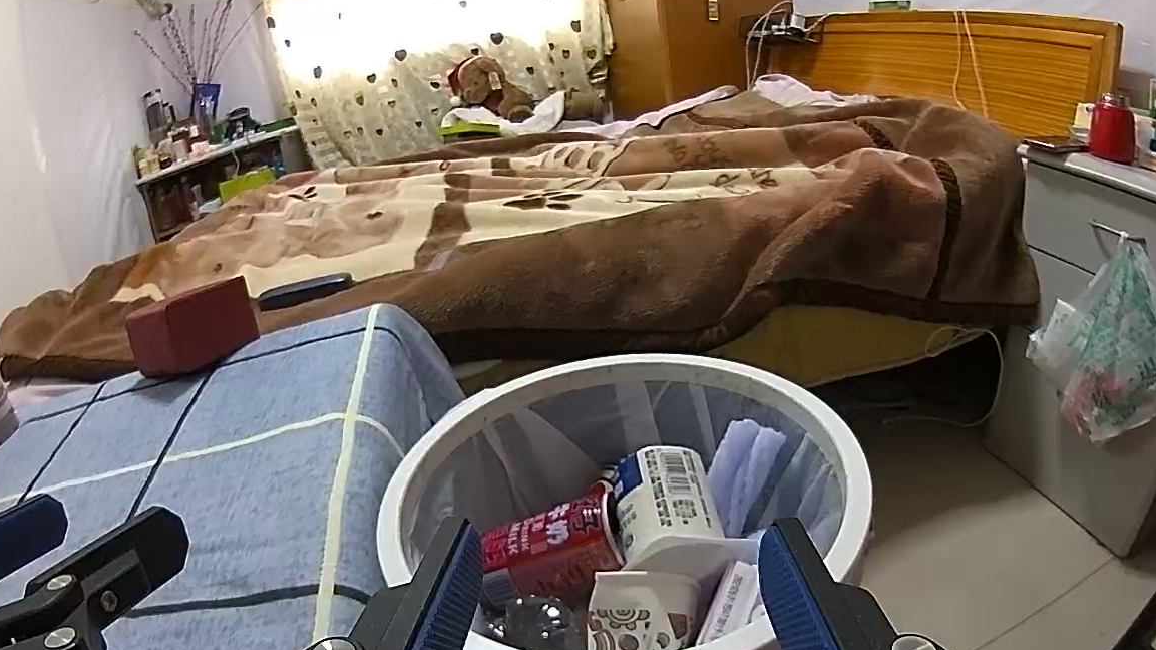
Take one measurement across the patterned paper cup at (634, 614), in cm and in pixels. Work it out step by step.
Real size ≈ 4.9 cm
Edge pixels: (587, 614), (695, 616)
Size in pixels = √((695 - 587)² + (616 - 614)²) = 108 px
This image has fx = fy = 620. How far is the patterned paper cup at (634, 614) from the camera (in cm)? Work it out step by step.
Depth = focal length · real size / size in pixels = 620 · 4.9 / 108 = 28.1 cm
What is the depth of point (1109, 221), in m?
0.636
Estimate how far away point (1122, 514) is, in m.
0.699
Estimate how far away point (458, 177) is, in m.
1.310
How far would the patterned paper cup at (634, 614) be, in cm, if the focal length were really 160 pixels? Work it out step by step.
Depth = focal length · real size / size in pixels = 160 · 4.9 / 108 = 7.3 cm
